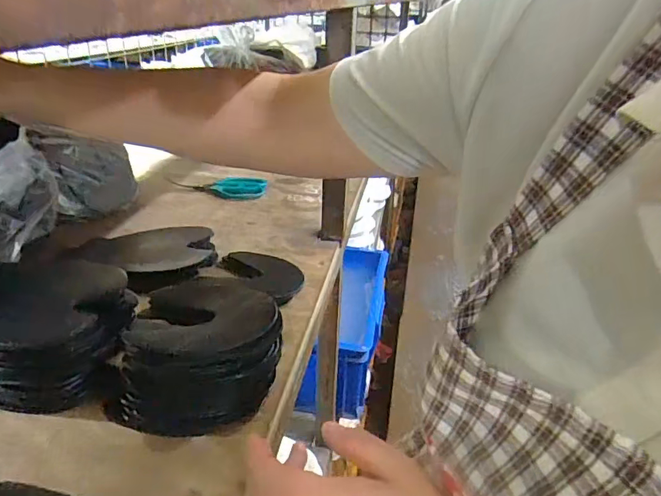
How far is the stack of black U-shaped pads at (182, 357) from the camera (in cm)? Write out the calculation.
Endpoints: (111, 361), (279, 361)
Real size: about 13.0 cm
Apparent size = 279 - 111 = 168 px
Focal length: about 470 px
Depth = focal length * real size / apparent size = 470 * 13.0 / 168 = 36.4 cm
